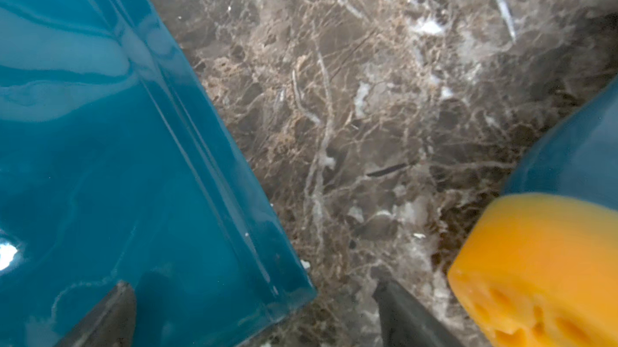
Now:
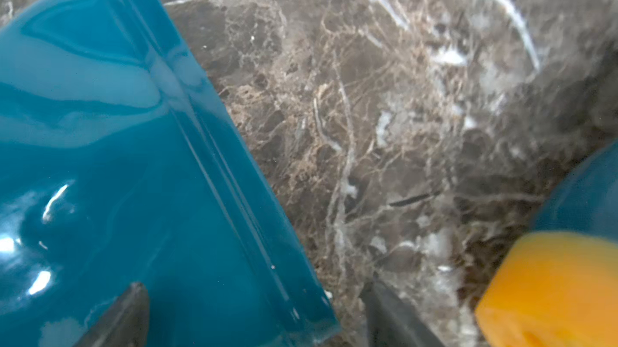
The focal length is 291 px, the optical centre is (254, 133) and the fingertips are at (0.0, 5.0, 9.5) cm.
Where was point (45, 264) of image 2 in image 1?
[15, 241]
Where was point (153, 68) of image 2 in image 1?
[122, 38]
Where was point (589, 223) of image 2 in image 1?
[556, 184]
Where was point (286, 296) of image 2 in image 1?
[262, 265]
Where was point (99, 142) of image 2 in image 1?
[67, 115]
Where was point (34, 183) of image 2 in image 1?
out of view
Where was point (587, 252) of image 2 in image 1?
[553, 211]
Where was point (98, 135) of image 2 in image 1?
[65, 108]
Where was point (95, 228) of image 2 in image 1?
[64, 205]
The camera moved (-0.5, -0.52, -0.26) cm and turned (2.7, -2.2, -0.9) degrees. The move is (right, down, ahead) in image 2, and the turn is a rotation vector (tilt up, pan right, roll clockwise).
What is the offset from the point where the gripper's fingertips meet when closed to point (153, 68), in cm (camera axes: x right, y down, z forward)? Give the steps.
In image 1: (122, 38)
Lens distortion: small
Corrected for the turn = (122, 38) rotated by (-2.7, 2.2, 0.9) degrees = (138, 52)
Disparity in y = 52 - 68 = -16 px
Pixels from centre = 52 - 133 = -81 px
Depth = (focal length * move down - pixels from centre * move ahead) / disparity = (291 * (-0.52) - (-81) * (-0.26)) / (-16) = (-151.32 - 21.06) / (-16) = -172.38 / (-16) = 10.8 cm
Right of the camera = (x - centre x) * depth / focal length = (153 - 254) * 10.8 / 291 = -3.7 cm
Down from the camera = (y - centre y) * depth / focal length = (68 - 133) * 10.8 / 291 = -2.4 cm
From the fingertips = (right, down, depth) - fingertips = (-3.7, -2.4, 10.8) - (0.0, 5.0, 9.5) = (-3.7, -7.4, 1.3) cm
If I closed now, would that point be between the fingertips? no
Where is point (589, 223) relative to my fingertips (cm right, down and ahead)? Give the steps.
In image 1: (556, 184)
Lens distortion: small, but non-square pixels can throw off triangulation
Estimated depth ≈ 8.4 cm
Right of the camera = (x - centre x) * depth / focal length = (589 - 254) * 8.4 / 291 = 9.7 cm
Down from the camera = (y - centre y) * depth / focal length = (223 - 133) * 8.4 / 291 = 2.6 cm
From the fingertips = (right, down, depth) - fingertips = (9.7, 2.6, 8.4) - (0.0, 5.0, 9.5) = (9.7, -2.4, -1.1) cm
If I closed now, would that point be between the fingertips? no
